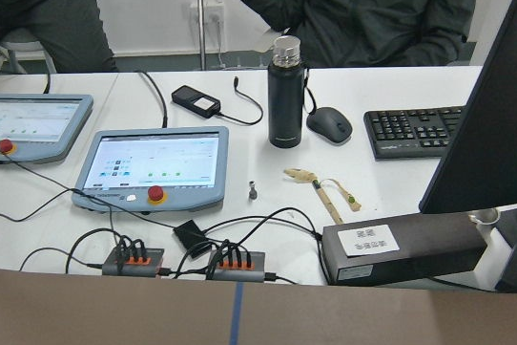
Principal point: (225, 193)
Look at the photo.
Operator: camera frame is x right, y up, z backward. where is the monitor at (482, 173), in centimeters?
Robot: (32.1, 2.5, -55.1)
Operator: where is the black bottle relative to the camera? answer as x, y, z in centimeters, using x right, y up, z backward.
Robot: (11.1, 22.3, -80.0)
